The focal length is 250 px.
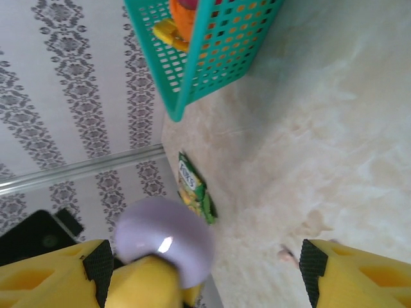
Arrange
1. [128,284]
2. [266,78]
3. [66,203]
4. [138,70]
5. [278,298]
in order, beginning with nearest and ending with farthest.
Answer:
1. [128,284]
2. [266,78]
3. [278,298]
4. [138,70]
5. [66,203]

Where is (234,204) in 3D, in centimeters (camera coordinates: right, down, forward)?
(5.3, 8.6, 45.9)

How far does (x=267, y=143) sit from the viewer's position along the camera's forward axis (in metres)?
0.32

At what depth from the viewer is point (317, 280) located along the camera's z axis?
81 mm

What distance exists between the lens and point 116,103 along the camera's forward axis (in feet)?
2.06

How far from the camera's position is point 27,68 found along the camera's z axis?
1.498ft

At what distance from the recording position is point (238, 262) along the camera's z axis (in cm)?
50.9

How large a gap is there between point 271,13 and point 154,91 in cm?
44.4

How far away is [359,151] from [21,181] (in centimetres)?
86.8

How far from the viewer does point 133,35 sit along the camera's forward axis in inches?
18.81

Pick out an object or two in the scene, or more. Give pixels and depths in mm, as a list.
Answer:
- pink earbud (286, 255): 333 mm
- green snack packet (194, 188): 590 mm
- lilac case (164, 238): 103 mm

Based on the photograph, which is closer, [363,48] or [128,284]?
[128,284]

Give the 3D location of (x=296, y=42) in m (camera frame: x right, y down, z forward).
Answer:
(0.087, -0.110, 0.242)

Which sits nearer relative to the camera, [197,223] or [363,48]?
[197,223]

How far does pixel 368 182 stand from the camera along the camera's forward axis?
0.21 metres

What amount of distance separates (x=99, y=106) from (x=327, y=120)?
54.1cm

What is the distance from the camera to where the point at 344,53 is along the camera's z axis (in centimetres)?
20.1

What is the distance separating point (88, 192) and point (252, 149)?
2.060 ft
